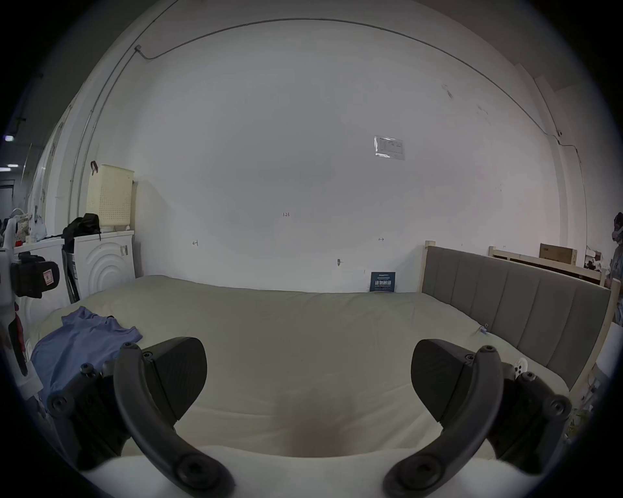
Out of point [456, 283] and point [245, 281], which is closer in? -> point [456, 283]
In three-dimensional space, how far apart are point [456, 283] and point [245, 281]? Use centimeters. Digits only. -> 120.9
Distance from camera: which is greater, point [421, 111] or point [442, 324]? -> point [421, 111]
